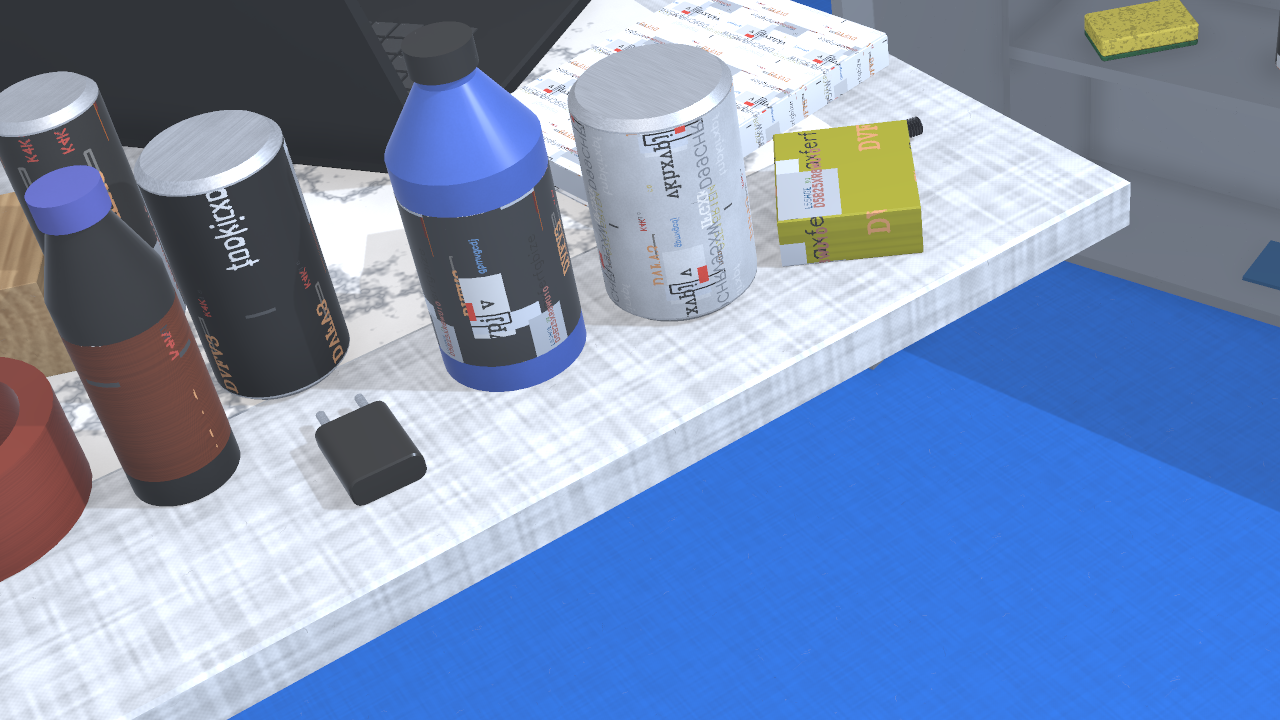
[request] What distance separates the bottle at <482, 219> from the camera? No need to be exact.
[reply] around 699 mm
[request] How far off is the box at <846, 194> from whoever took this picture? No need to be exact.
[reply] around 790 mm
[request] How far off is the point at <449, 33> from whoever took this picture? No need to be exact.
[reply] around 686 mm
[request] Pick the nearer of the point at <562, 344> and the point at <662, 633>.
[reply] the point at <562, 344>
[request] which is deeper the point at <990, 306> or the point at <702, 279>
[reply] the point at <990, 306>
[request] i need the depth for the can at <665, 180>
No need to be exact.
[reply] around 725 mm
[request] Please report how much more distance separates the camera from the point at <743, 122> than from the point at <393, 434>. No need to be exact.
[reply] around 147 mm
